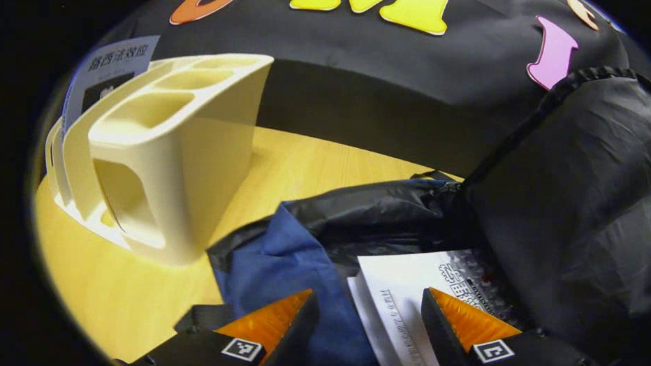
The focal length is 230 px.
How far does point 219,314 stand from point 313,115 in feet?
1.420

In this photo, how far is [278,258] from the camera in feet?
0.502

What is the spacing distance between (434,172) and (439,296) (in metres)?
0.388

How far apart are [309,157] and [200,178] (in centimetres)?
25.4

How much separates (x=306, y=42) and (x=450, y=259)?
1.595ft

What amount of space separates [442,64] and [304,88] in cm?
28.5

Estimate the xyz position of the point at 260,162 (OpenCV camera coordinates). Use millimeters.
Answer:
(-105, -38, 344)

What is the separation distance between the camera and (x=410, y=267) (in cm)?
14.4

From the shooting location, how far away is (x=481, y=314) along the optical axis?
0.246ft

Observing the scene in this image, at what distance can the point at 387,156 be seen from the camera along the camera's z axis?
493 millimetres

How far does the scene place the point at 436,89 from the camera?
14.53 inches

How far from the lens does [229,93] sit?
0.160 metres

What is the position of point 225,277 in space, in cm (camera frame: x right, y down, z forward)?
(-7.7, 7.4, 13.8)

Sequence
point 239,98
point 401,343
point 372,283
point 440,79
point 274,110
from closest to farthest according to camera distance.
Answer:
1. point 401,343
2. point 372,283
3. point 239,98
4. point 440,79
5. point 274,110

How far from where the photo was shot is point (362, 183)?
361 mm

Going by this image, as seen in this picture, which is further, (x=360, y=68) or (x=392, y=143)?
(x=392, y=143)

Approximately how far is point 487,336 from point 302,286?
122mm

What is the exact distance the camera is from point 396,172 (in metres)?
0.433

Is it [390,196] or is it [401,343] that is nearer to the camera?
[401,343]

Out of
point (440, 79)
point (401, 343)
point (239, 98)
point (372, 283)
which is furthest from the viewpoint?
point (440, 79)

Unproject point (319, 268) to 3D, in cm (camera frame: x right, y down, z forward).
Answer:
(-0.7, 7.1, 15.3)

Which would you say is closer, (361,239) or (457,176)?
(361,239)

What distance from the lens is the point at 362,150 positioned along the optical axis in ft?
1.609
